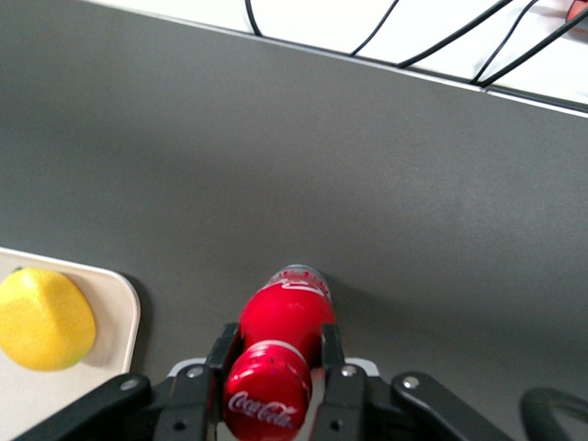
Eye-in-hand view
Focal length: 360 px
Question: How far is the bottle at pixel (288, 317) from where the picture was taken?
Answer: Close to 14.4 centimetres.

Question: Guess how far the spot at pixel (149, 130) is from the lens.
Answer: Close to 29.7 centimetres.

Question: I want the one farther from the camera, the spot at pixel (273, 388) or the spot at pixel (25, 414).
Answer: That's the spot at pixel (25, 414).

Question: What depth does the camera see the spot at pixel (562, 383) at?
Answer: Estimated at 28.0 centimetres.

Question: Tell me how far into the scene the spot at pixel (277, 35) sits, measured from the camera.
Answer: 29.6 centimetres or so.

